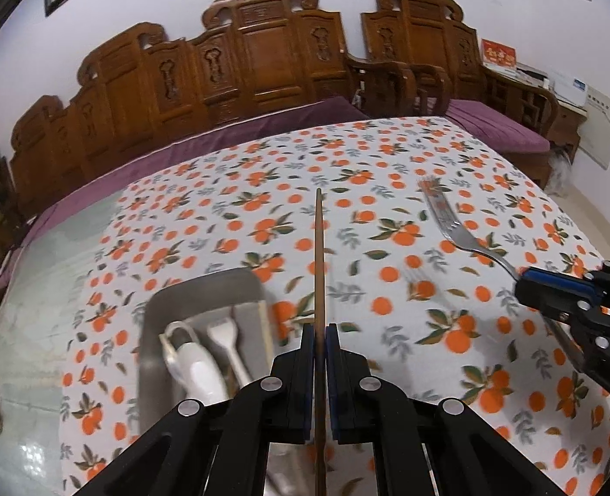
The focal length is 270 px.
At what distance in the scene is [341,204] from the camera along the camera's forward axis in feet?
1.186

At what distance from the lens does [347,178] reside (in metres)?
0.406

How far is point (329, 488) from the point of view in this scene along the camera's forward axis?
0.453ft

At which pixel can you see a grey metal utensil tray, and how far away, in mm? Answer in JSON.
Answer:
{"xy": [156, 313], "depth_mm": 223}

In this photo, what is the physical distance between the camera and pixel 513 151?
0.710 metres

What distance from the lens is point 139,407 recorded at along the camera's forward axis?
0.149m

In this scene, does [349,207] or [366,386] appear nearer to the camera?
[366,386]

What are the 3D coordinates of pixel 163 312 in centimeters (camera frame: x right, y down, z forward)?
(-14.0, 6.1, 23.0)

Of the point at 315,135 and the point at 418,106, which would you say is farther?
the point at 418,106

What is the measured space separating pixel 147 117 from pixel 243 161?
2.940ft

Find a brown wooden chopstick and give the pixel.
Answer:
[318, 256]

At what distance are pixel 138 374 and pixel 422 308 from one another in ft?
0.864

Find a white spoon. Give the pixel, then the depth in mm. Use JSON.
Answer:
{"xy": [195, 361], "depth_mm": 190}

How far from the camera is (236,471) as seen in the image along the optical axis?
0.043 metres

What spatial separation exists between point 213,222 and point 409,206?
27.9 cm

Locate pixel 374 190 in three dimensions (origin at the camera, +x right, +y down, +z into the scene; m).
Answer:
(0.101, -0.084, 0.375)

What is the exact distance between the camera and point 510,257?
25.9 cm

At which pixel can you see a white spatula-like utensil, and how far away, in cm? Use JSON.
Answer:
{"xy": [225, 335], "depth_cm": 22.1}

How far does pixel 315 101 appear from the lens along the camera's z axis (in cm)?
107.4

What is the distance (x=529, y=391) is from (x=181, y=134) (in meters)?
1.353

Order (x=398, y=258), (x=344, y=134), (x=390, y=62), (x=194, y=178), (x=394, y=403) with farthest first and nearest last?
1. (x=390, y=62)
2. (x=344, y=134)
3. (x=194, y=178)
4. (x=398, y=258)
5. (x=394, y=403)
